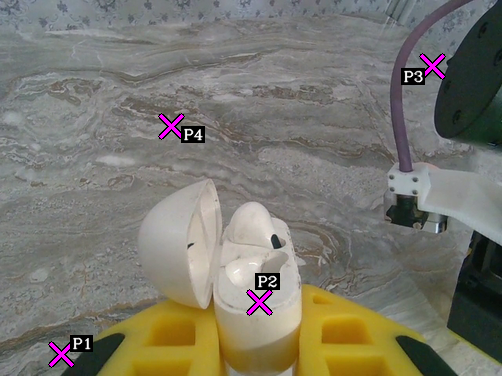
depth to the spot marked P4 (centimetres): 32.4
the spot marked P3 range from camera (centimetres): 56.0
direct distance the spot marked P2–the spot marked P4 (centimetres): 28.9
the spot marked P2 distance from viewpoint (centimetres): 6.3
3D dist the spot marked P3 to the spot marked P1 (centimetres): 66.6
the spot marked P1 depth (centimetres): 18.1
